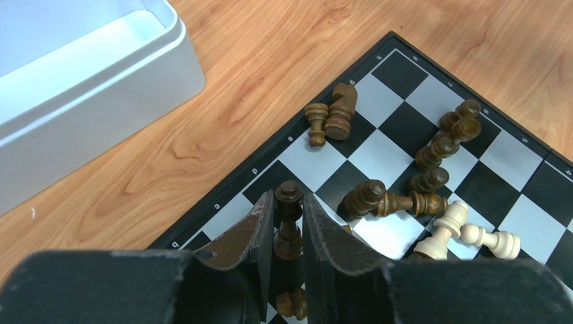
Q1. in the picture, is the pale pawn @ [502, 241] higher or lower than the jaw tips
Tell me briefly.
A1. In the picture, the pale pawn @ [502, 241] appears lower than the jaw tips.

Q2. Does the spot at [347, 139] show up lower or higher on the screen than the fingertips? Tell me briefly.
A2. The spot at [347, 139] is higher in the photo.

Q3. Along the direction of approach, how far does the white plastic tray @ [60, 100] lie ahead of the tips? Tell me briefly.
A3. The white plastic tray is 3.9 cm ahead.

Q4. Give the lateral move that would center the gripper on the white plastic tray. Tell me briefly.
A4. Approximately 11.9 cm to the left.

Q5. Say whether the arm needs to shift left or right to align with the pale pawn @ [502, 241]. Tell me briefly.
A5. Should be right.

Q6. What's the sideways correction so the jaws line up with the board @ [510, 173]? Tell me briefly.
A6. 14.6 cm to the right, roughly.

